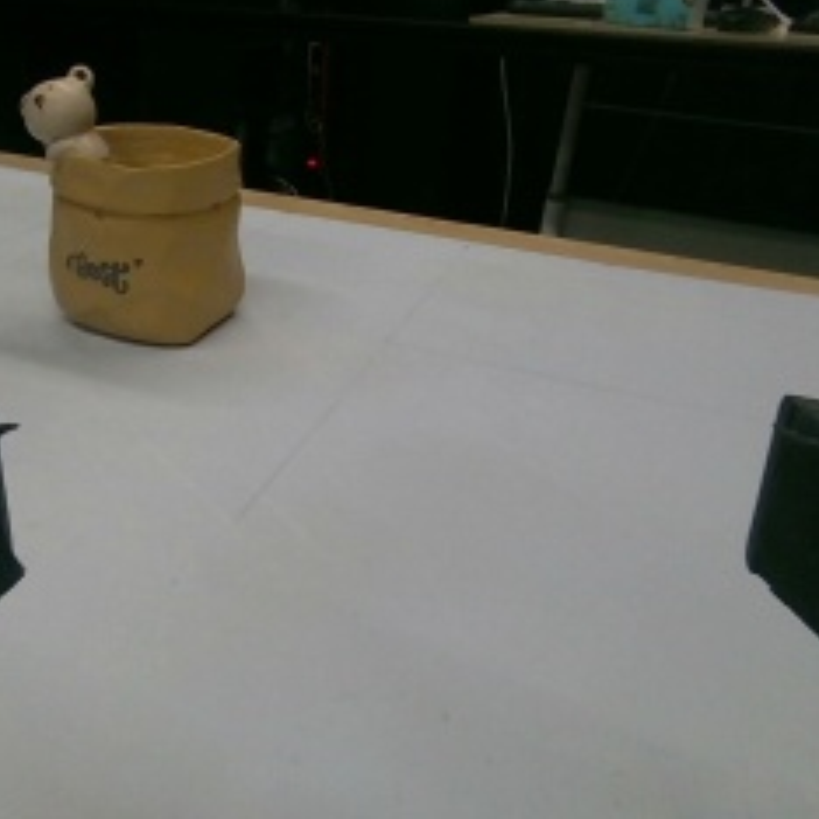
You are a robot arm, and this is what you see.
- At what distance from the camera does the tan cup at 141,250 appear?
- Approximately 30.0 centimeters
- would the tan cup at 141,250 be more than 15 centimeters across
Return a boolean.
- False
